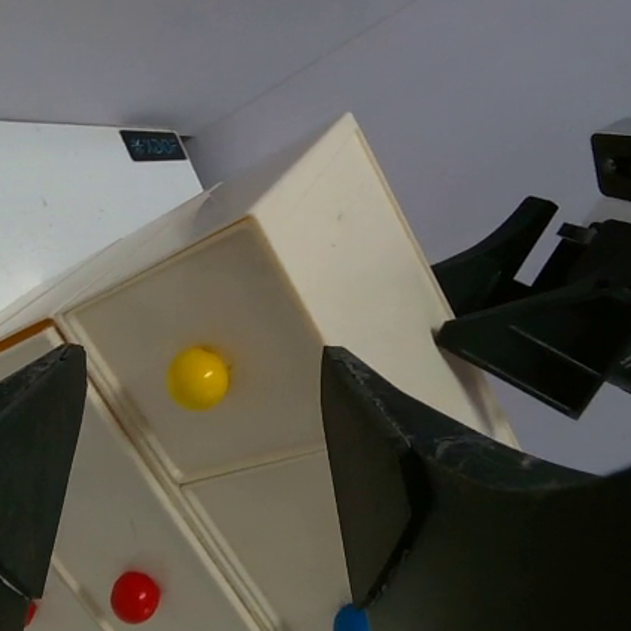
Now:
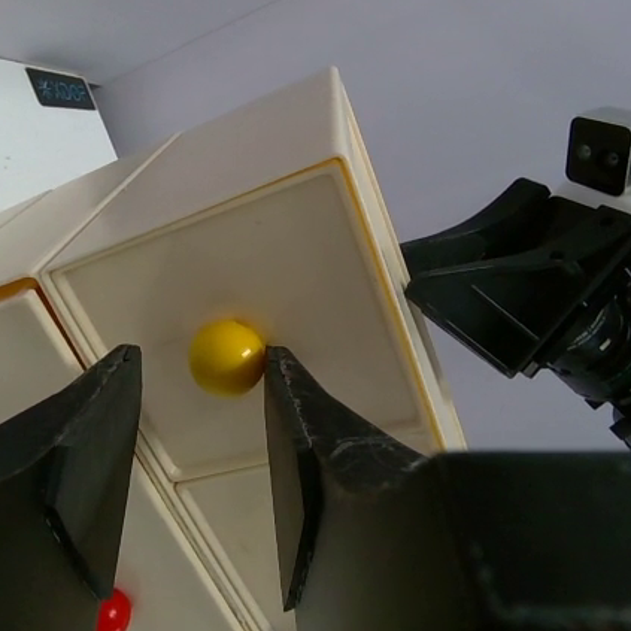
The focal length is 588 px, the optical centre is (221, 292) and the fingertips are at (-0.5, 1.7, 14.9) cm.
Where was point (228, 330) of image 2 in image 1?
[196, 356]
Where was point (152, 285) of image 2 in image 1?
[138, 322]
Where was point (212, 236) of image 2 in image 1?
[174, 281]
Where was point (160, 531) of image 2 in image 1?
[170, 526]
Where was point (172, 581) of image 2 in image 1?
[188, 570]
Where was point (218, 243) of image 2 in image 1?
[179, 287]
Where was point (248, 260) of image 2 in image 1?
[203, 299]
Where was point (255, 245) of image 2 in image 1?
[206, 287]
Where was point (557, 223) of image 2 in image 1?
[604, 249]
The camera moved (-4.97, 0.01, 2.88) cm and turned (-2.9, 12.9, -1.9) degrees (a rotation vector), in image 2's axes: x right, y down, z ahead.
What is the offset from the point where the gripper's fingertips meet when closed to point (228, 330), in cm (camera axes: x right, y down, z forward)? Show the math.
Same point in image 1: (196, 356)
Lens distortion: small
Without the rotation = (196, 356) rotated by (2.9, -12.9, 1.9) degrees = (58, 325)
Parallax in x = 58 − 228 = -170 px
Pixels from centre = 58 − 221 = -163 px
Depth = (focal length × move right − pixels from centre × move ahead) ÷ parallax = (588 × (-4.97) − (-163) × 2.88) ÷ (-170) = (-2922.36 − (-469.44)) ÷ (-170) = -2452.92 ÷ (-170) = 14.4 cm
Right of the camera = (x − centre x) × depth ÷ focal length = (228 − 221) × 14.4 ÷ 588 = 0.2 cm
Down from the camera = (y − centre y) × depth ÷ focal length = (330 − 292) × 14.4 ÷ 588 = 0.9 cm
Offset = (right, down, depth) − fingertips = (0.2, 0.9, 14.4) − (-0.5, 1.7, 14.9) = (0.7, -0.8, -0.5) cm
Is that point where the fingertips would close? yes
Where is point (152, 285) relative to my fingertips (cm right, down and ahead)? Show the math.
Same point in image 1: (138, 322)
Lens distortion: small
Without the rotation = (138, 322) rotated by (2.9, -12.9, 1.9) degrees = (-4, 288)
Parallax in x = -4 − 152 = -156 px
Pixels from centre = -4 − 221 = -225 px
Depth = (focal length × move right − pixels from centre × move ahead) ÷ parallax = (588 × (-4.97) − (-225) × 2.88) ÷ (-156) = (-2922.36 − (-648)) ÷ (-156) = -2274.36 ÷ (-156) = 14.6 cm
Right of the camera = (x − centre x) × depth ÷ focal length = (152 − 221) × 14.6 ÷ 588 = -1.7 cm
Down from the camera = (y − centre y) × depth ÷ focal length = (285 − 292) × 14.6 ÷ 588 = -0.2 cm
Offset = (right, down, depth) − fingertips = (-1.7, -0.2, 14.6) − (-0.5, 1.7, 14.9) = (-1.2, -1.9, -0.3) cm
Is that point where the fingertips would close? maybe
